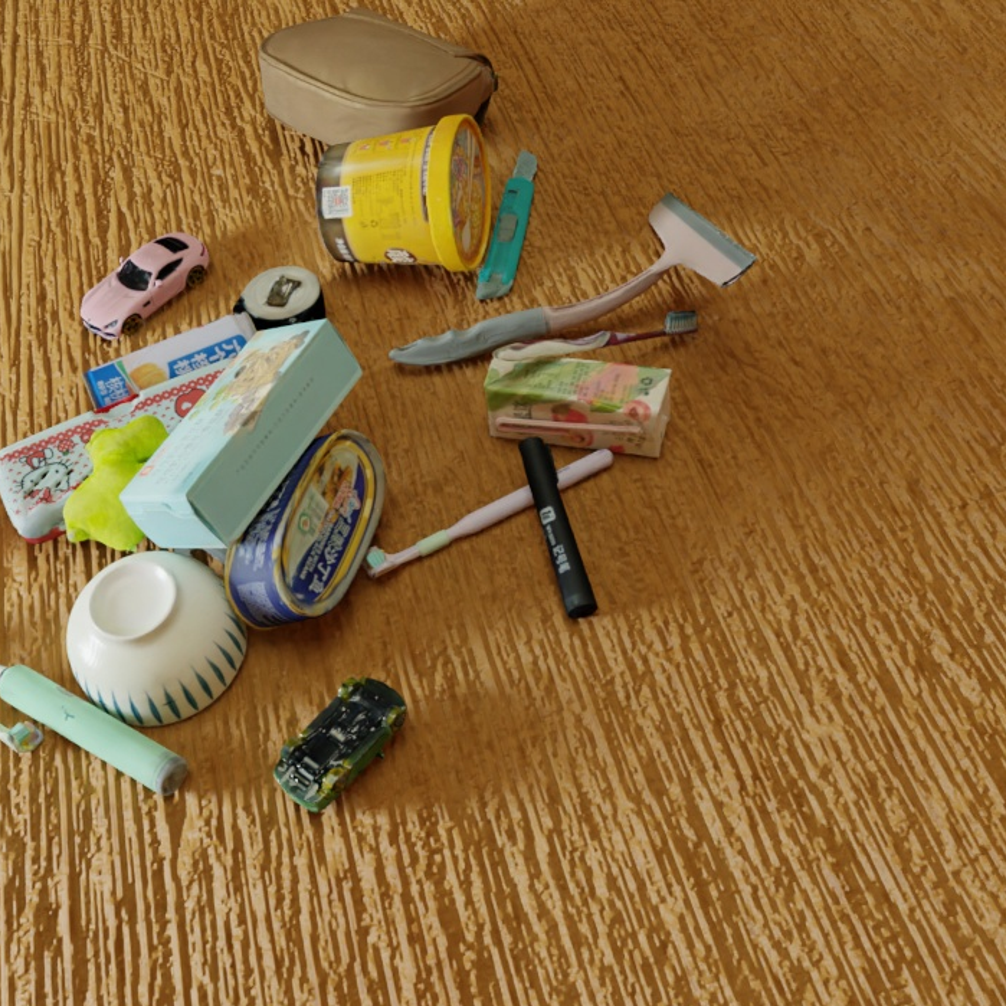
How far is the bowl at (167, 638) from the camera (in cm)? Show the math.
Opposite edges: (65, 638), (247, 639)
Real span parallel to the image plane ≈ 11.6 cm
Apparent span = sqrt((247 - 65)^2 + (639 - 638)^2) = 182 px
Focal length ≈ 1320 px
Depth = focal length * real span / apparent span = 1320 * 11.6 / 182 = 84.1 cm
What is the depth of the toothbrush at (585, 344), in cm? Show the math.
Opposite edges: (494, 357), (699, 319)
Real span parallel to the image plane ≈ 14.6 cm
Apparent span = sqrt((699 - 494)^2 + (357 - 319)^2) = 208 px
Depth = focal length * real span / apparent span = 1320 * 14.6 / 208 = 92.7 cm
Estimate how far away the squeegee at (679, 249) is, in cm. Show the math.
Opposite edges: (390, 358), (754, 256)
Real span parallel to the image plane ≈ 27.9 cm
Apparent span = sqrt((754 - 390)^2 + (358 - 256)^2) = 378 px
Depth = focal length * real span / apparent span = 1320 * 27.9 / 378 = 97.4 cm
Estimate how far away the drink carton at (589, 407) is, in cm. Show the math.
Opposite edges: (484, 390), (670, 413)
Real span parallel to the image plane ≈ 13.0 cm
Apparent span = sqrt((670 - 484)^2 + (413 - 390)^2) = 187 px
Depth = focal length * real span / apparent span = 1320 * 13.0 / 187 = 91.8 cm
